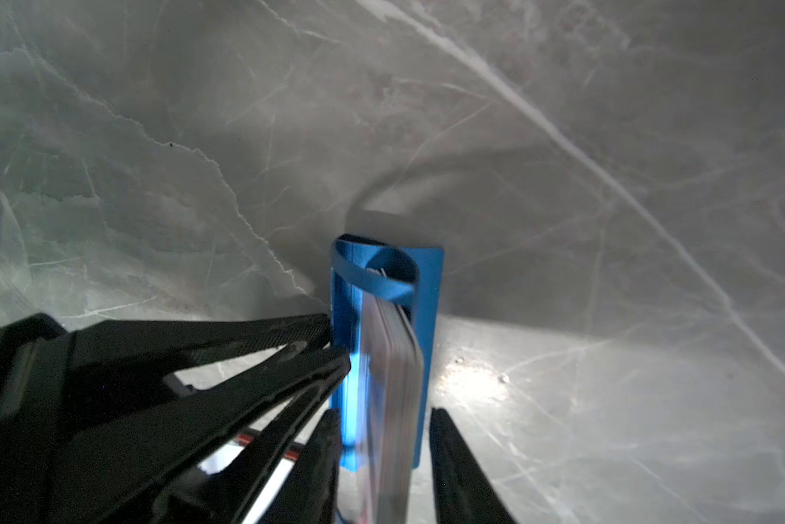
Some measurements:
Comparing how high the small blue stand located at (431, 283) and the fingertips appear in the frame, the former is higher.
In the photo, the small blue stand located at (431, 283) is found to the right of the gripper.
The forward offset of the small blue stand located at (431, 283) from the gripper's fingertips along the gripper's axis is 42 mm.
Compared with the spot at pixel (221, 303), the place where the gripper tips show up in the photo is lower.
